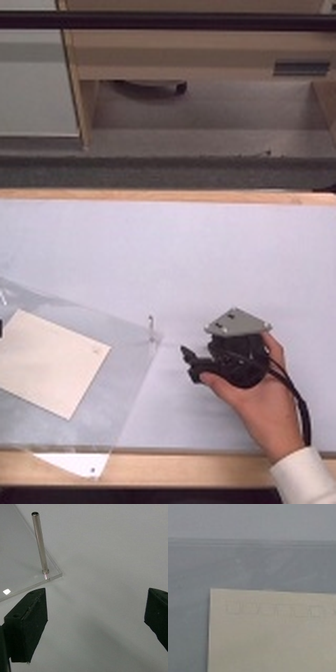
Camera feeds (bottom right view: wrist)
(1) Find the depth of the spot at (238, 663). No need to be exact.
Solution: 0.19 metres
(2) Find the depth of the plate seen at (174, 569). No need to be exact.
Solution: 0.22 metres
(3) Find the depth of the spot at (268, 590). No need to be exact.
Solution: 0.22 metres
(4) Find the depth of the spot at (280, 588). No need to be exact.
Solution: 0.23 metres
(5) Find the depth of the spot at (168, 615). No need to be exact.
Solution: 0.20 metres
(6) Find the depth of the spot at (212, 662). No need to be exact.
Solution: 0.19 metres
